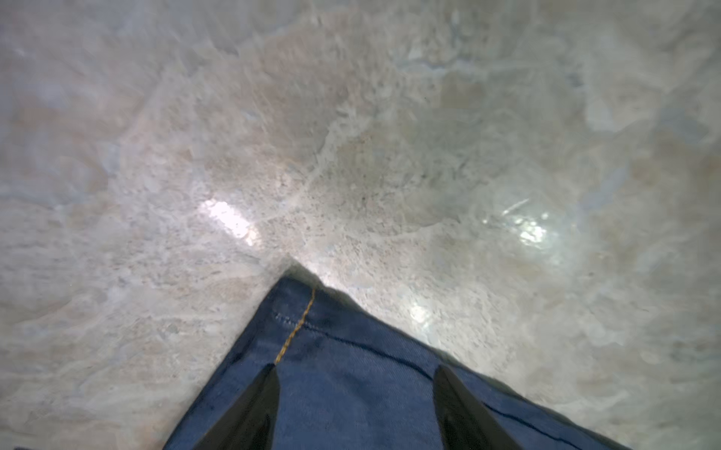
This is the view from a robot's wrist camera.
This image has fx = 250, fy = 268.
To be level with the denim, the gripper must still advance 0.9 inches.
